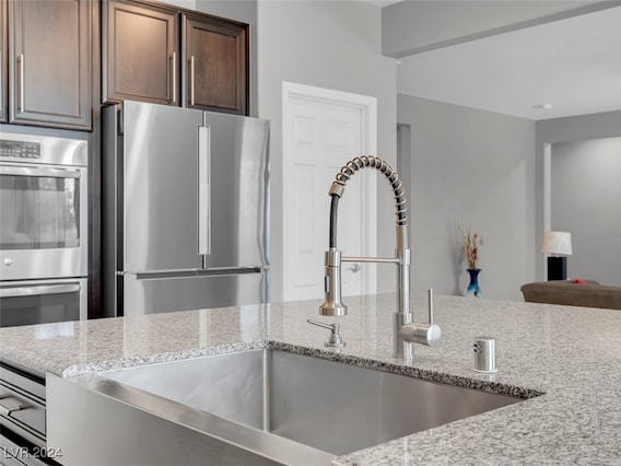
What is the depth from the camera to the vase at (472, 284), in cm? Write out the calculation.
Opposite edges: (474, 268), (473, 296)
True size across the line of sight ≈ 32.1 cm
Size in the image = sqrt((474 - 473)^2 + (296 - 268)^2) = 28 px
Focal length ≈ 670 px
Depth = focal length * true size / size in the image = 670 * 32.1 / 28 = 768.1 cm
